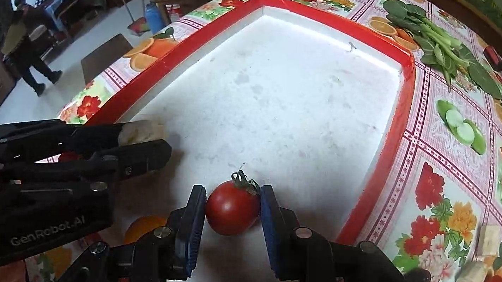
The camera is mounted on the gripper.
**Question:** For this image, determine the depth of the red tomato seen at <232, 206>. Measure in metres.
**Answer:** approximately 0.102 metres

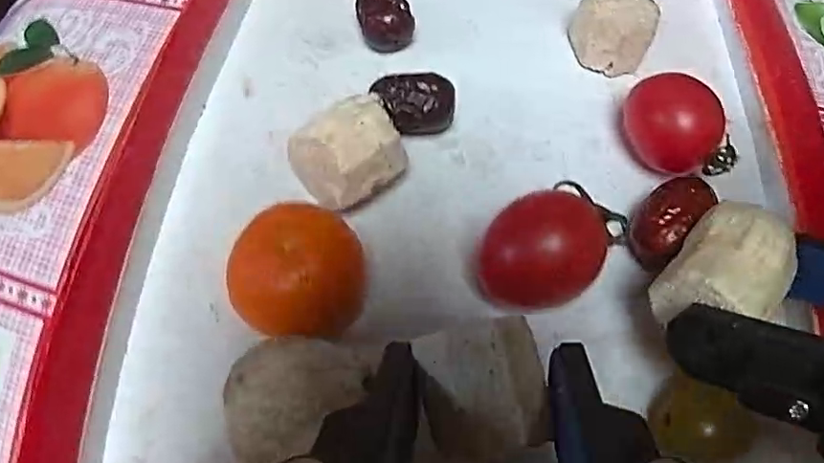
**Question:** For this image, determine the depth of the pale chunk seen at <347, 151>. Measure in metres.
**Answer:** approximately 0.147 metres

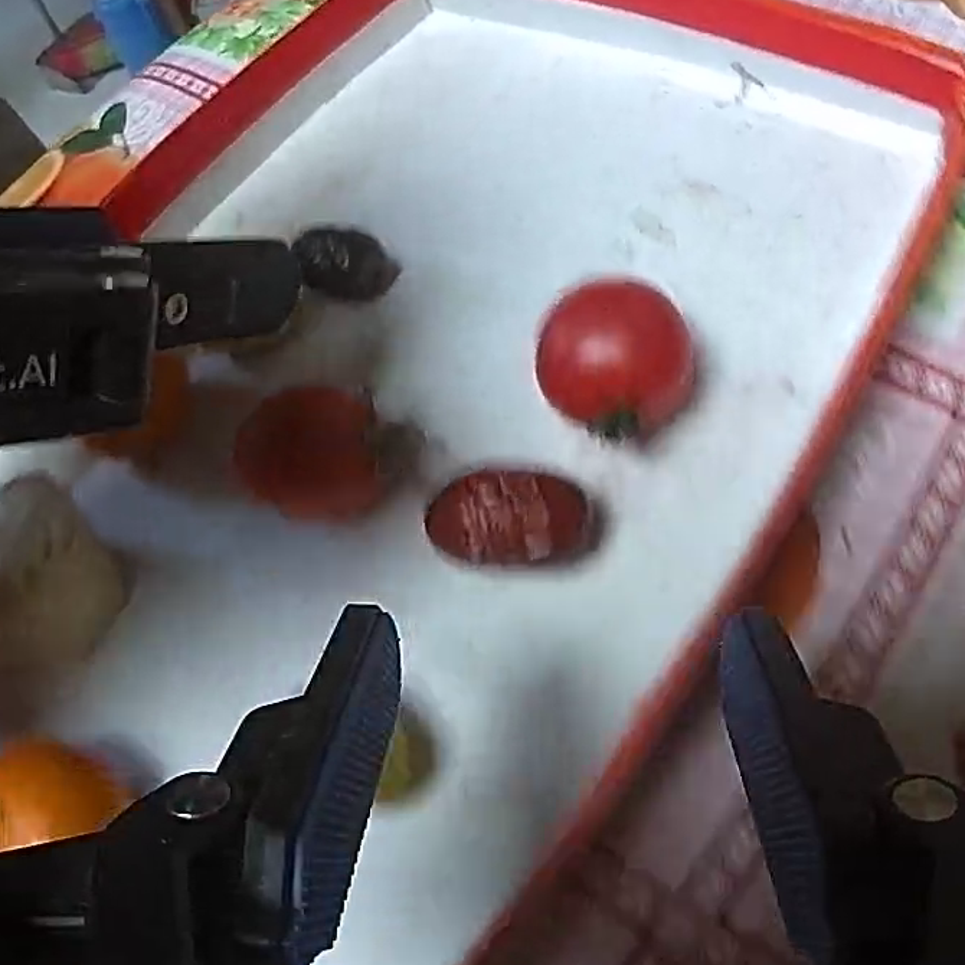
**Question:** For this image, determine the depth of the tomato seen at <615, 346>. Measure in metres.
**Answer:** approximately 0.171 metres

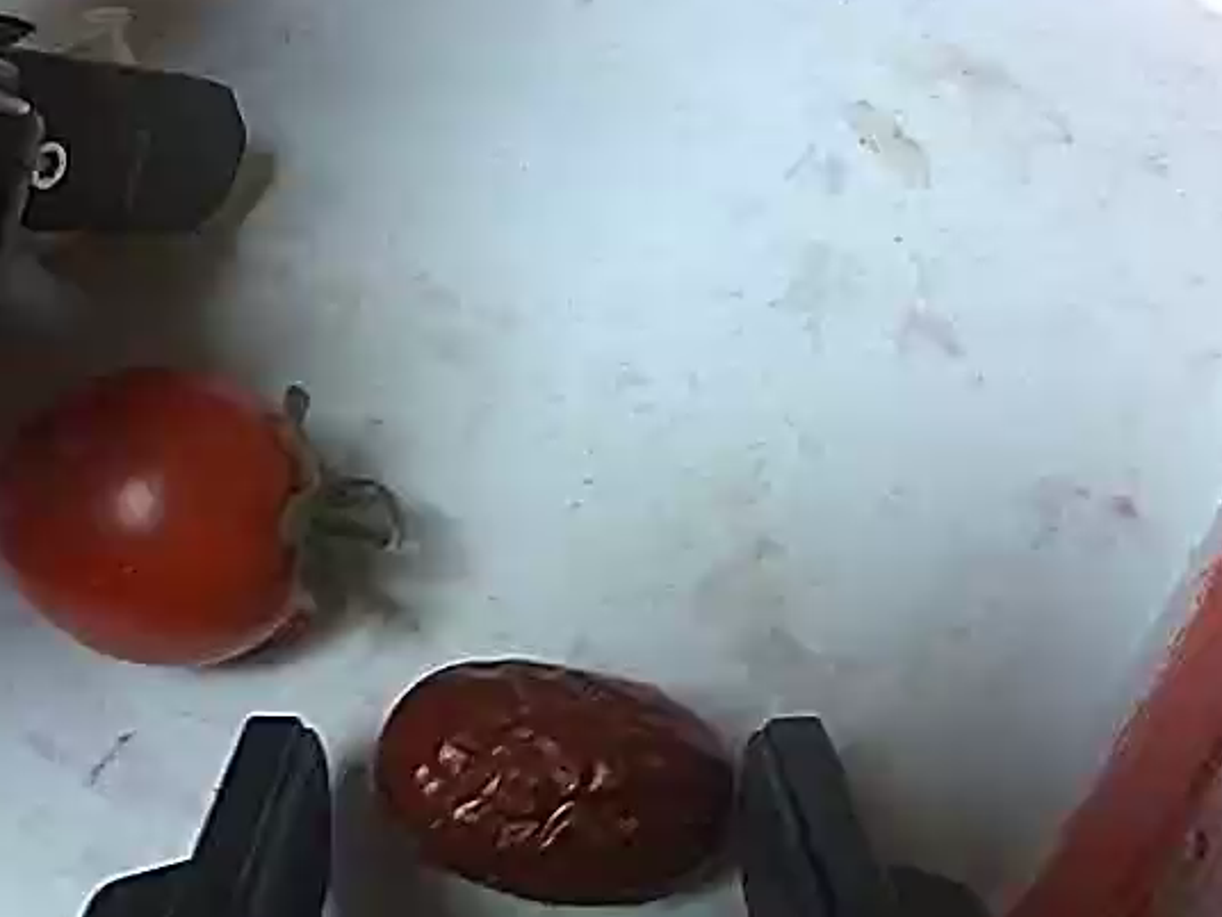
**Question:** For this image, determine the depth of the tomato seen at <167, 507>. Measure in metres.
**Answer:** approximately 0.125 metres

